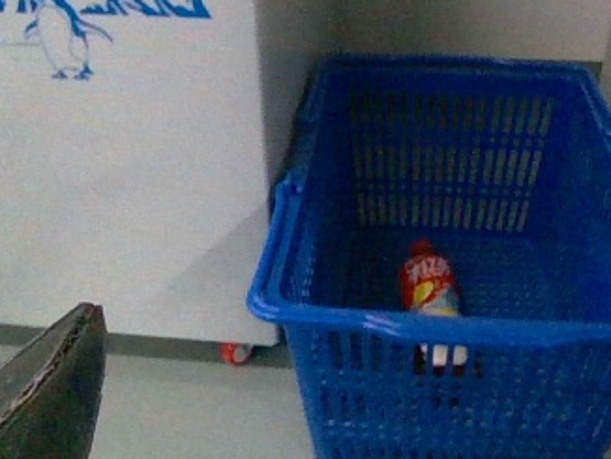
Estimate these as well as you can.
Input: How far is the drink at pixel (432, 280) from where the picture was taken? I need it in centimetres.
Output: 83.7 centimetres
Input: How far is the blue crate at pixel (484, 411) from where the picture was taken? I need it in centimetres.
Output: 65.8 centimetres
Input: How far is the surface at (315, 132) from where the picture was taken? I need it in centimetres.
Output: 74.5 centimetres
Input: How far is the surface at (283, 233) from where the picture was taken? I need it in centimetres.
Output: 64.7 centimetres
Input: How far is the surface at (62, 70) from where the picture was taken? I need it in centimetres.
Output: 62.3 centimetres
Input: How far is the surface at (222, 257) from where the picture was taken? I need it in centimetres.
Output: 73.0 centimetres
